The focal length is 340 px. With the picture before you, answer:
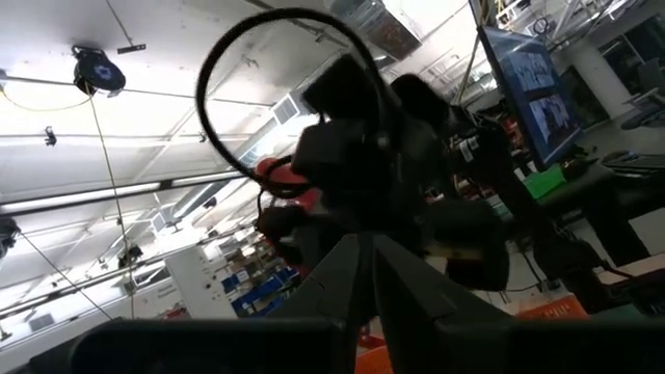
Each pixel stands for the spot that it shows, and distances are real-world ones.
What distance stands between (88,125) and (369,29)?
106.72 inches

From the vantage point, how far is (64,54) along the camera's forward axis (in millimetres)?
2248

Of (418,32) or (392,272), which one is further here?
(418,32)

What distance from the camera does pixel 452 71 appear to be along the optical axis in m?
4.93

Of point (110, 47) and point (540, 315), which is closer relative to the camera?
point (540, 315)

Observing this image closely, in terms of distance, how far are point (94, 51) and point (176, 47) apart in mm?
630

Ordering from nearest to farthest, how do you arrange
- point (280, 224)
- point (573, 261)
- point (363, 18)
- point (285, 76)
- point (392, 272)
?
point (392, 272), point (280, 224), point (573, 261), point (363, 18), point (285, 76)

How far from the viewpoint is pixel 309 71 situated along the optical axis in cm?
420.5

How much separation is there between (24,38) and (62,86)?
478mm

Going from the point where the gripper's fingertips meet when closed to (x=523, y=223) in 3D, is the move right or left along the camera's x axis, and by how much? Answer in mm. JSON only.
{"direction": "right", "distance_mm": 318}

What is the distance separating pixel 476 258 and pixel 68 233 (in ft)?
17.97

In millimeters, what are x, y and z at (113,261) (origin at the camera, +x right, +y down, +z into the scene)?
(-3176, 1012, 4779)

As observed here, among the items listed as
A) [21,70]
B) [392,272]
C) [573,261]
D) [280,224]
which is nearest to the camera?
[392,272]

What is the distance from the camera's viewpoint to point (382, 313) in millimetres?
87

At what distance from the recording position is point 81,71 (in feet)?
7.21

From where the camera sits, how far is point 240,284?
483.8 centimetres

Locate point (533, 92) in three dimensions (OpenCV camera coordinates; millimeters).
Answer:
(604, -298, 1018)

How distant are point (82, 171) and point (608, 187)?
4.21 metres

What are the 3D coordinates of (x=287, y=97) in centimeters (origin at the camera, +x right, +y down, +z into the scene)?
(-62.4, -120.8, 435.1)

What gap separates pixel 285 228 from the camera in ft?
0.88

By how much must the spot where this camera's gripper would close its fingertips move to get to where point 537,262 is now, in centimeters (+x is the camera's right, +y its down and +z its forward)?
(36.8, 11.5, 51.6)

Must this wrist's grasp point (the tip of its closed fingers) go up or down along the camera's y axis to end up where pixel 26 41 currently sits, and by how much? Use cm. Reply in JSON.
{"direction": "up", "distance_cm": 93.4}

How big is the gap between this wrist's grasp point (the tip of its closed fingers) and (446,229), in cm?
9.7

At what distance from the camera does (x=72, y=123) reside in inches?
111.11

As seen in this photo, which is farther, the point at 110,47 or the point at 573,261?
the point at 110,47

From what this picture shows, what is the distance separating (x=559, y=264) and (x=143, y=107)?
3.54 m

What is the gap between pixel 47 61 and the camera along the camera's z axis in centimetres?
222.4
